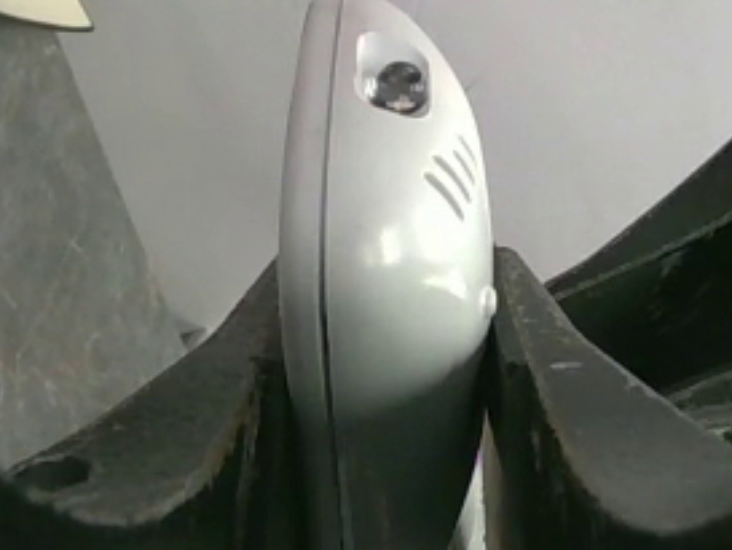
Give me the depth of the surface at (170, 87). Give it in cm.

73.7 cm

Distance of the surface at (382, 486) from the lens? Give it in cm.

10.9 cm

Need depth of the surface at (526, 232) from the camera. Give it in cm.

77.7 cm

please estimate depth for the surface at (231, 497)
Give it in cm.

7.7 cm

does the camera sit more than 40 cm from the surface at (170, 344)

yes

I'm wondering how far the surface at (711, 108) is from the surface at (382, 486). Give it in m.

0.695 m

